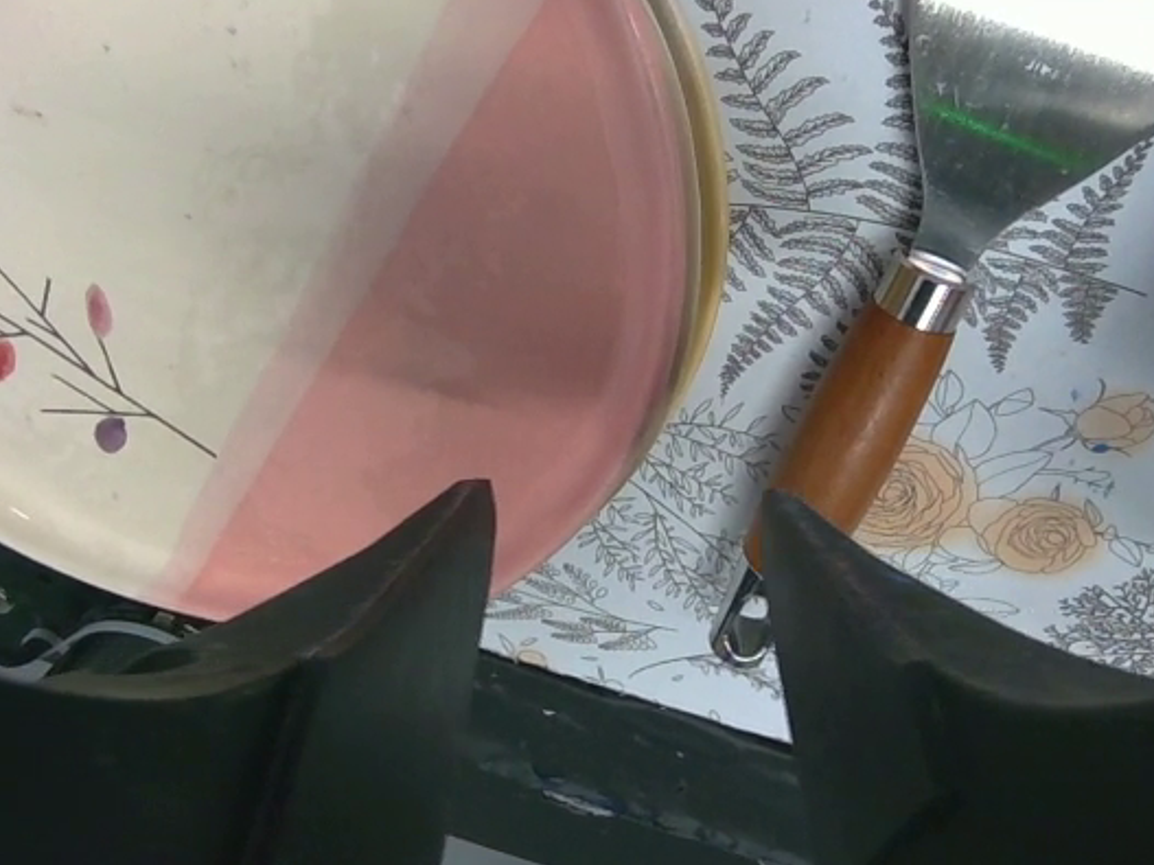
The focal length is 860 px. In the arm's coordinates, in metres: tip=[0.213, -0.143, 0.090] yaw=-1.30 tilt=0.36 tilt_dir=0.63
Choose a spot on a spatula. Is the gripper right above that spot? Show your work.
Spatula: at (1082, 1)
Going straight down, the gripper lands at: (637, 448)
Offset right in the picture ≈ 0.077 m
Offset up in the picture ≈ 0.075 m
Picture right, in the arm's axes = (cos(yaw), sin(yaw)) = (cos(-1.30), sin(-1.30)) = (0.267, -0.964)
Picture up, in the arm's axes = (-sin(yaw), cos(yaw)) = (0.964, 0.267)
Move = offset right · picture right + offset up · picture up = 0.077 · (0.267, -0.964) + 0.075 · (0.964, 0.267) = (0.093, -0.054) m
New position = tip + move = (0.213, -0.143) + (0.093, -0.054) = (0.306, -0.197) m
Distance to move = √(0.093² + (-0.054)²) = 0.108 m
Lined up (within 0.02 m)? 0.108 ≥ 0.02, so no
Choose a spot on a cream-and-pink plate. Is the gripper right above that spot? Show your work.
Cream-and-pink plate: at (320, 182)
Going straight down, the gripper lands at: (637, 448)
Offset right in the picture ≈ -0.062 m
Offset up in the picture ≈ 0.044 m
Picture right, in the arm's axes = (cos(yaw), sin(yaw)) = (cos(-1.30), sin(-1.30)) = (0.267, -0.964)
Picture up, in the arm's axes = (-sin(yaw), cos(yaw)) = (0.964, 0.267)
Move = offset right · picture right + offset up · picture up = -0.062 · (0.267, -0.964) + 0.044 · (0.964, 0.267) = (0.026, 0.072) m
New position = tip + move = (0.213, -0.143) + (0.026, 0.072) = (0.239, -0.071) m
Distance to move = √(0.026² + 0.072²) = 0.077 m
Lined up (within 0.02 m)? 0.077 ≥ 0.02, so no
